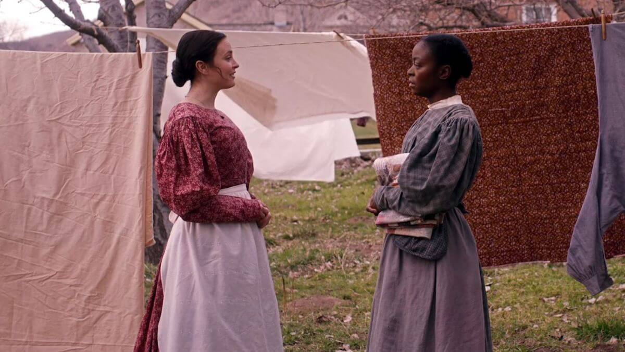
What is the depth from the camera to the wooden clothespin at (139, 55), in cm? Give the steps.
Opposite edges: (137, 39), (140, 68)
True span across the view ≈ 14.5 cm
Span in the image = √((140 − 137)² + (68 − 39)²) = 29 px
Focal length ≈ 770 px
Depth = focal length × true span ÷ span in the image = 770 × 14.5 ÷ 29 = 385.0 cm
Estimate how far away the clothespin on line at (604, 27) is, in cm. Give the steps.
Opposite edges: (603, 9), (604, 40)
True span across the view ≈ 14.8 cm
Span in the image = √((604 − 603)² + (40 − 9)²) = 31 px
Depth = focal length × true span ÷ span in the image = 770 × 14.8 ÷ 31 = 367.6 cm
